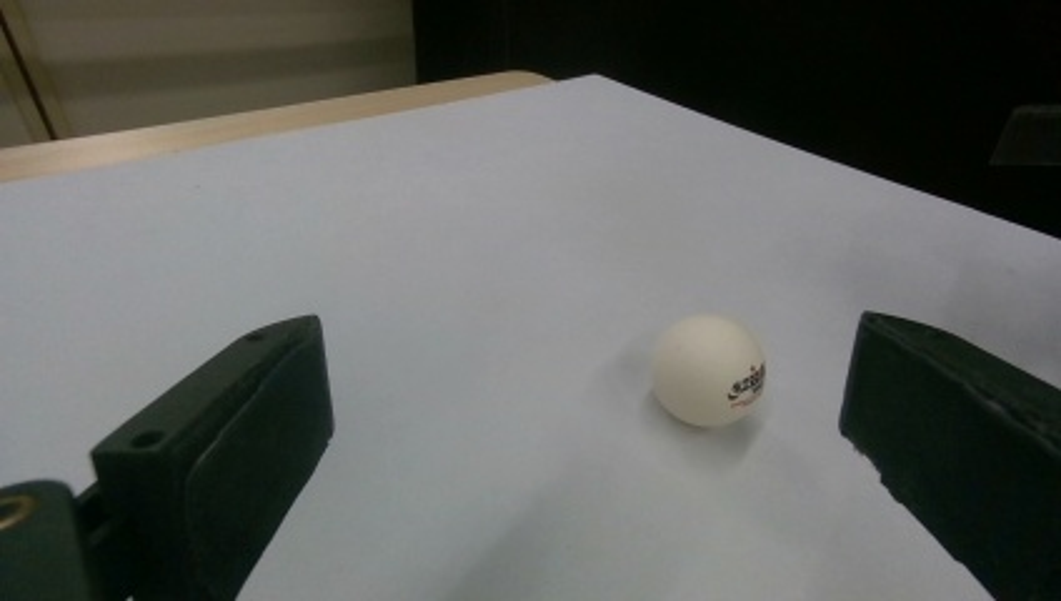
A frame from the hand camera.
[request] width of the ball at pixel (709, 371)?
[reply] 3.7 cm
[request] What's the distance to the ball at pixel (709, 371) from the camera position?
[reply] 17.8 cm
